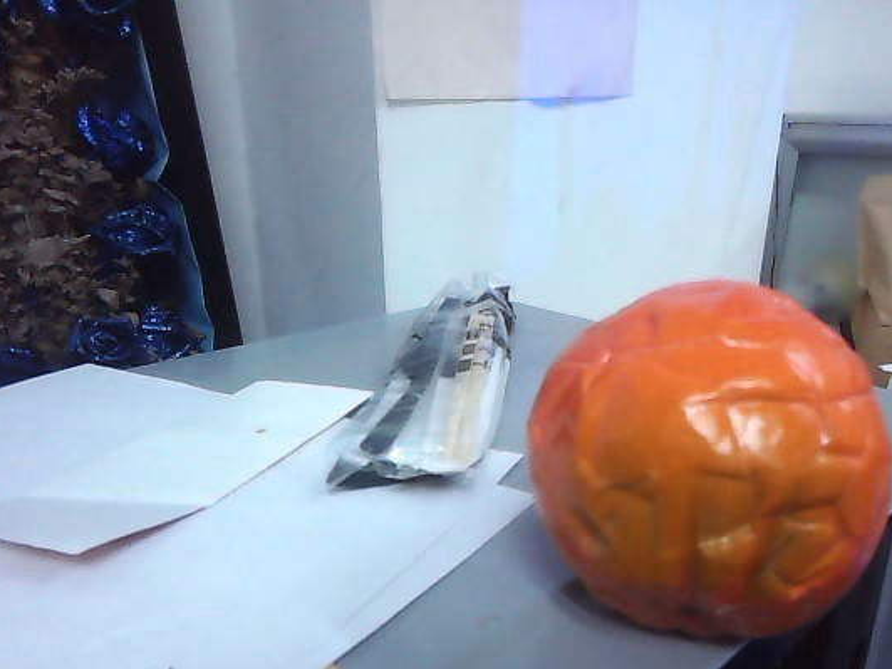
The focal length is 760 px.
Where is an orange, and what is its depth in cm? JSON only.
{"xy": [710, 456], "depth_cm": 13.6}
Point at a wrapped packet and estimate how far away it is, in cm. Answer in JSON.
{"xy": [431, 384], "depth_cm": 29.7}
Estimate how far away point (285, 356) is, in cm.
35.6
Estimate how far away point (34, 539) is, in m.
0.191
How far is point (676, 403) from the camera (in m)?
0.139
